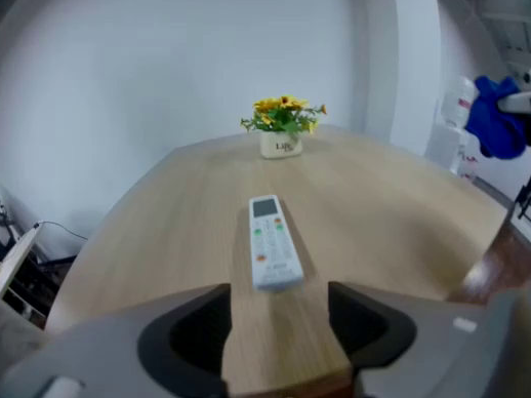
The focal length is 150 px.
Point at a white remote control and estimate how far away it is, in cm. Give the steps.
Position in the image: (271, 240)
Opposite edges: (250, 243), (293, 241)
Size in pixels = √((293 - 250)² + (243 - 241)²) = 43 px
Real size ≈ 5.0 cm
Distance = focal length × real size / size in pixels = 150 × 5.0 / 43 = 17.4 cm
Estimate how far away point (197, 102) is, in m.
0.724
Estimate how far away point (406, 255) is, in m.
0.154
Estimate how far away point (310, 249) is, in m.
0.181
